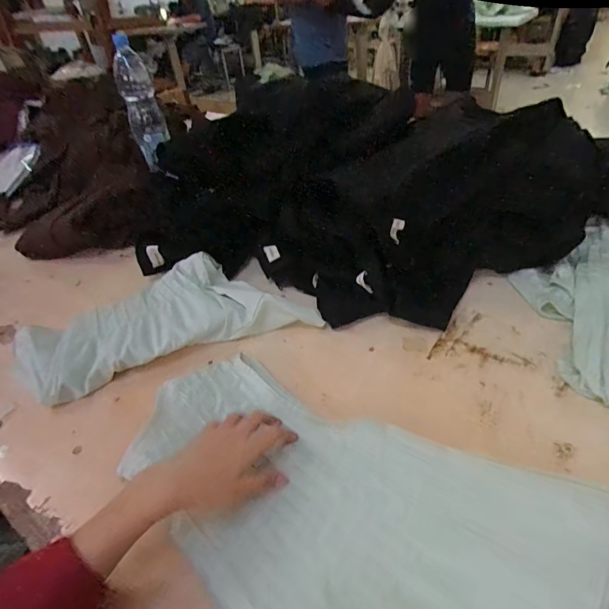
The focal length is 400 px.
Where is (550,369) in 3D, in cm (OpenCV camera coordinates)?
(30.7, 8.1, 50.7)

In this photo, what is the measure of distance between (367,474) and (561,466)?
0.200 meters

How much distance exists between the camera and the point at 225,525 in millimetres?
393

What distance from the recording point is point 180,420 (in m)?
0.478

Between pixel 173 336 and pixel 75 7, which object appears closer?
pixel 173 336

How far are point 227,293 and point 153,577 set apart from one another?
361 millimetres

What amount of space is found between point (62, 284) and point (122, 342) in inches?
11.09

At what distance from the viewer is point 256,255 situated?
0.725 metres

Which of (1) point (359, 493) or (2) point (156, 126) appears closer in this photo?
(1) point (359, 493)

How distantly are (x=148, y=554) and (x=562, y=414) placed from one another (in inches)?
18.27

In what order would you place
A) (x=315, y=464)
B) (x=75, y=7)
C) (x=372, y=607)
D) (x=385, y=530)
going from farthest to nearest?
(x=75, y=7), (x=315, y=464), (x=385, y=530), (x=372, y=607)

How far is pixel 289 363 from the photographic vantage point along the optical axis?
56.2 cm

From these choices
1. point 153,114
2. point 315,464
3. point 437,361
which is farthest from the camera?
point 153,114

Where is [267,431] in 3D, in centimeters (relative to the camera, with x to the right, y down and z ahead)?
(-4.0, 13.7, 43.6)

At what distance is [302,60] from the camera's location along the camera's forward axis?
191.5 centimetres

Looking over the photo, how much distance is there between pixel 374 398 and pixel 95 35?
2.720m

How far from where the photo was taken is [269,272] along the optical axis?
0.695m

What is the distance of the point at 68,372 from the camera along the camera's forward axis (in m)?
0.545

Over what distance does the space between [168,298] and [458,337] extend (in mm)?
428

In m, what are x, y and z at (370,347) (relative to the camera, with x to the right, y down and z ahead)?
(0.093, 0.061, 0.569)

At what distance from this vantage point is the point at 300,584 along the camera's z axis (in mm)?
353

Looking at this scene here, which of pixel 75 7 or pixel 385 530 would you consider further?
pixel 75 7

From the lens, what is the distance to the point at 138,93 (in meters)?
0.934
